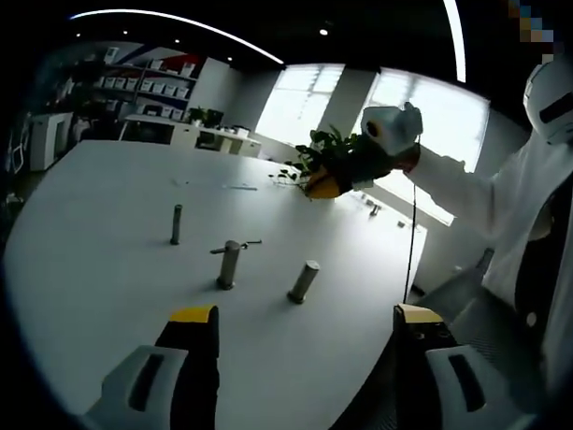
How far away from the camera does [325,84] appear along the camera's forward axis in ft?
9.62

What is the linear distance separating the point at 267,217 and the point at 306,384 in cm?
40.3

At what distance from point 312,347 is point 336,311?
0.09 metres

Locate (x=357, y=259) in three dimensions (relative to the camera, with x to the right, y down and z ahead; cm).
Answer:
(17.7, 11.1, 46.3)

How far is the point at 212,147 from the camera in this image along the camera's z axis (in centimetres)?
385.3

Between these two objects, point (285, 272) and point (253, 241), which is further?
point (253, 241)

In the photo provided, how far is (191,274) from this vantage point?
238 millimetres

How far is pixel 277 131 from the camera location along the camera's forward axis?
3720mm

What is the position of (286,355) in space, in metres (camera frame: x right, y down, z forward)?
(-0.003, 0.153, 0.177)

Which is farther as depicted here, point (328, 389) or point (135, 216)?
point (135, 216)

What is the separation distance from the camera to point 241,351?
16.6 cm

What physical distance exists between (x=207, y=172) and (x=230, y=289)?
0.54 meters

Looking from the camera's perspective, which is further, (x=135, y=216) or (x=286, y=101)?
(x=286, y=101)

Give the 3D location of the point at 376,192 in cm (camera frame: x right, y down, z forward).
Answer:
(116.1, -30.6, 237.6)

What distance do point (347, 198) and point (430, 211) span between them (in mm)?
1483

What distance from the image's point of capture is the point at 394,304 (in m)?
0.33

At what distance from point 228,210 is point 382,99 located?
286.9 cm

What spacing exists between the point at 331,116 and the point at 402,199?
1.68m

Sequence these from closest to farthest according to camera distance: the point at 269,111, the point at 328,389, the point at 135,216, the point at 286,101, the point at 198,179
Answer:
the point at 328,389 < the point at 135,216 < the point at 198,179 < the point at 286,101 < the point at 269,111

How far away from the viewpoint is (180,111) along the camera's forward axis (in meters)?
3.92

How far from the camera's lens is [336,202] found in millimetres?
986

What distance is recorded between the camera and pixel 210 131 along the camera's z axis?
2947mm

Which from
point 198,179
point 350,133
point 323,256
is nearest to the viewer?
point 323,256
